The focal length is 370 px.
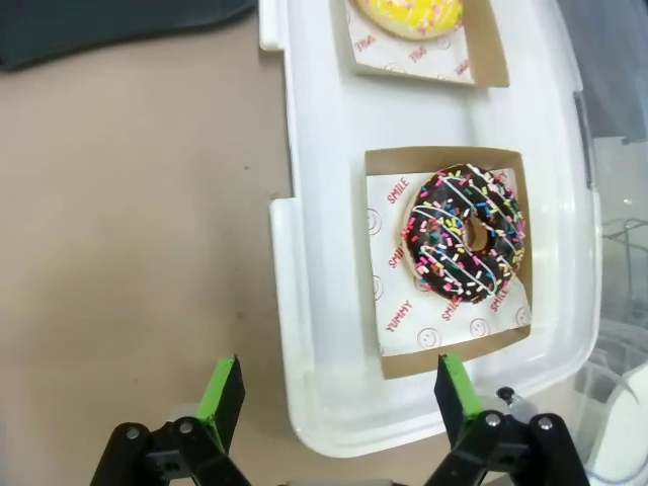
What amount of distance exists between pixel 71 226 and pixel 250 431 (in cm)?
18.9

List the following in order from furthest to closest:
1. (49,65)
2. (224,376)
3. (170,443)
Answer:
(49,65), (224,376), (170,443)

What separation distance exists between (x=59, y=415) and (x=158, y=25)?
0.298m

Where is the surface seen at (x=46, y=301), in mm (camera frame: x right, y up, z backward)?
(-198, -34, -216)

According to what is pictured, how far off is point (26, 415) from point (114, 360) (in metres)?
0.120

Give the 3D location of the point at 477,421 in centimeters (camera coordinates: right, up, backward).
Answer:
(4.5, -4.7, -9.0)

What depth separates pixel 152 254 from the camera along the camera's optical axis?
0.727 feet

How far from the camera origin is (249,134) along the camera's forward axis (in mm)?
221

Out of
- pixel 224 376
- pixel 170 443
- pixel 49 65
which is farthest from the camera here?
pixel 49 65

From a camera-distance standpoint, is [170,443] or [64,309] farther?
[64,309]

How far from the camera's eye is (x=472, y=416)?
97 millimetres

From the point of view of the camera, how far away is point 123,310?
22.1 centimetres

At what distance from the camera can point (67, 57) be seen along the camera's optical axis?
0.203 m

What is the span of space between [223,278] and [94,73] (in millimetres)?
177

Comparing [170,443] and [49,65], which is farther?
[49,65]

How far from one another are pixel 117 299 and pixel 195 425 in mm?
166

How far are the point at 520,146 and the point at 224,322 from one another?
240 millimetres

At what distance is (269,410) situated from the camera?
0.765 ft

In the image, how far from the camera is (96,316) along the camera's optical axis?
220mm

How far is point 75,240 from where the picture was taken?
0.709 feet

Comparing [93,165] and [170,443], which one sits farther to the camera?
[93,165]

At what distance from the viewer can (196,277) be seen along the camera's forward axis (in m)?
0.225

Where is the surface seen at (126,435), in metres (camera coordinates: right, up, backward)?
(-0.051, -0.048, -0.080)
